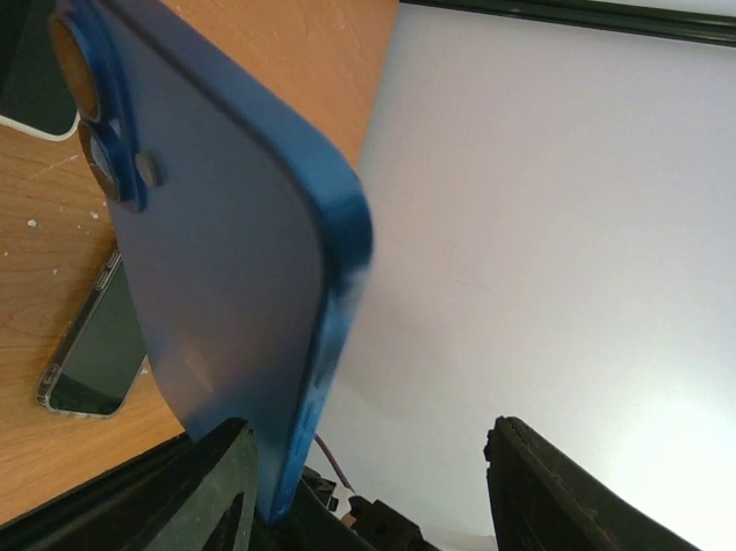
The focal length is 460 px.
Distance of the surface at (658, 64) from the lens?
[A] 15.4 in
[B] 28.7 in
[B]
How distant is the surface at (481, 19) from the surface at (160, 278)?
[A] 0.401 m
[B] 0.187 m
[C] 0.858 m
[C]
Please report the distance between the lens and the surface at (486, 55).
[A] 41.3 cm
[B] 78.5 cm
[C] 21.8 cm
[B]
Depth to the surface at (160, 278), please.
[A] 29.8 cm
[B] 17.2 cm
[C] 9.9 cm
[C]
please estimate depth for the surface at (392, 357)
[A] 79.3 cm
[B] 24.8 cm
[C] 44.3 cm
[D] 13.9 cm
[A]
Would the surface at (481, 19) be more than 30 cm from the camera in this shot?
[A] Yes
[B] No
[A]
